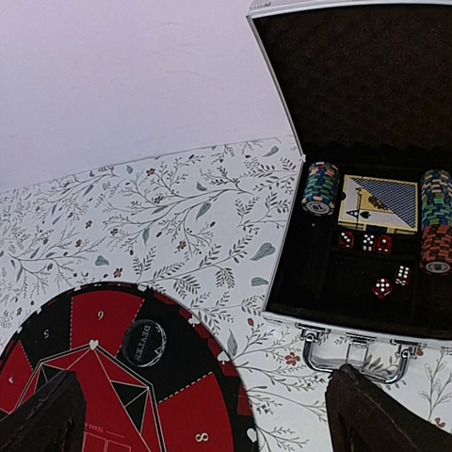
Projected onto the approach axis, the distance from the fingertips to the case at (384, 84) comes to 22.1 cm.
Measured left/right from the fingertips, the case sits 17.4 cm right.
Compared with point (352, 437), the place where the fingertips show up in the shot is higher.
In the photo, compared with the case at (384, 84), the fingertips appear lower.
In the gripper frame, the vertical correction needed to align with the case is 10.1 cm up.
